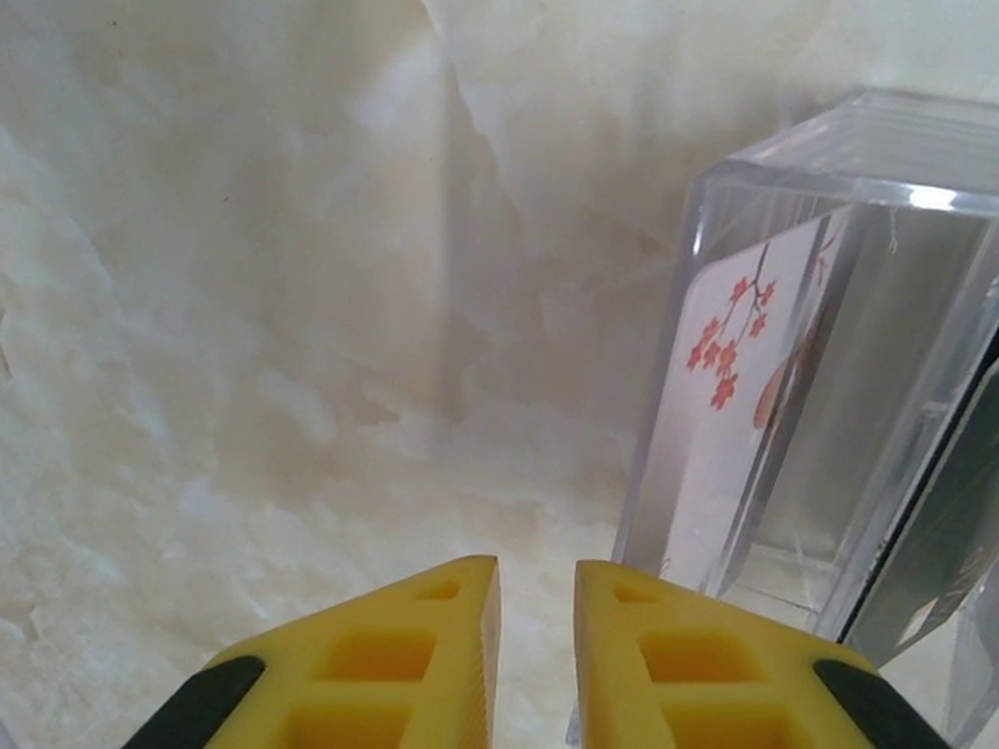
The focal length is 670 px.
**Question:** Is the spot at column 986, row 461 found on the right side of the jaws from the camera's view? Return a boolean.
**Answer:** true

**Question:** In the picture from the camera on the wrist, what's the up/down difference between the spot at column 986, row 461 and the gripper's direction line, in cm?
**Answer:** up 1.5 cm

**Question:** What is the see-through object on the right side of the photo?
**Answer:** A clear box-like container

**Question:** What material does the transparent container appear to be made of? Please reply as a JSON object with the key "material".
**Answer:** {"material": "clear plastic"}

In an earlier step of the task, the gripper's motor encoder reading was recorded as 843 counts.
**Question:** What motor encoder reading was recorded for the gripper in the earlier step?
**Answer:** The recorded motor encoder reading was 843 counts.

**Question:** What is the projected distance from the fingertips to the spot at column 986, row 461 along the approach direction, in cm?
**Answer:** 1.1 cm

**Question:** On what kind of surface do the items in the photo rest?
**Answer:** A cream and beige marble-patterned surface

